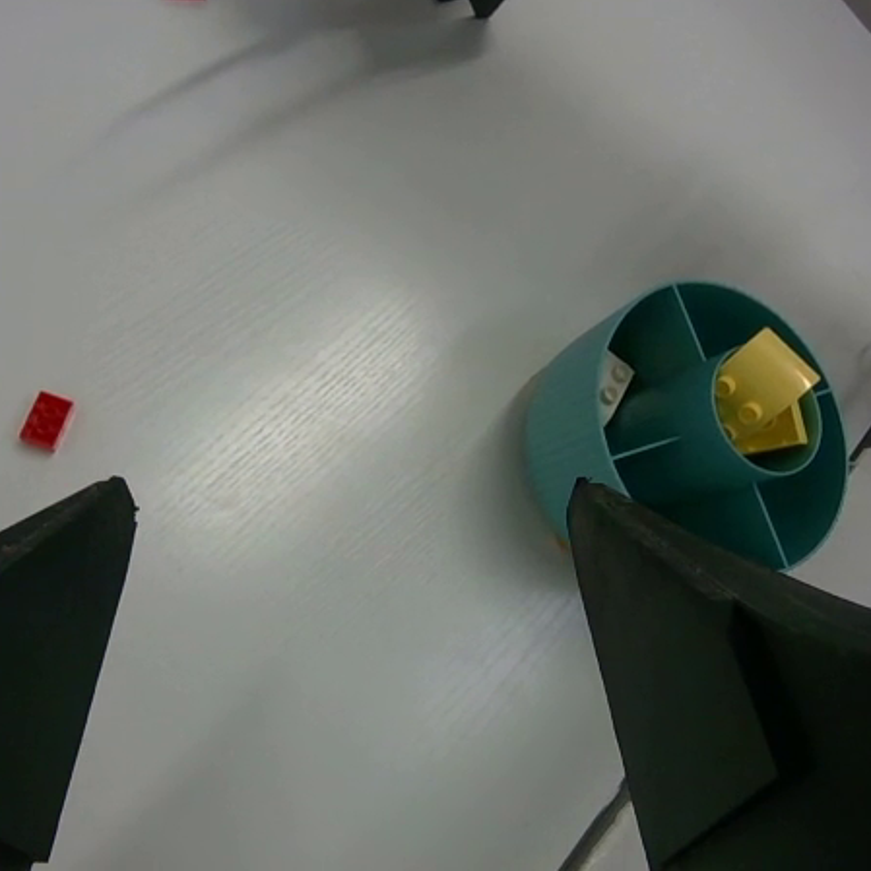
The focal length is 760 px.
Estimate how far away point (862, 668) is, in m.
0.059
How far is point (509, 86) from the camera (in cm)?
50.2
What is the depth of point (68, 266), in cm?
38.0
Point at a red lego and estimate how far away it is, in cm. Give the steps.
Position in the image: (45, 425)
Endpoints: (36, 445), (58, 395)
Size in the image = √((58 − 36)² + (445 − 395)²) = 55 px
Physical size ≈ 2.5 cm
Distance = focal length × physical size ÷ size in the image = 760 × 2.5 ÷ 55 = 34.5 cm
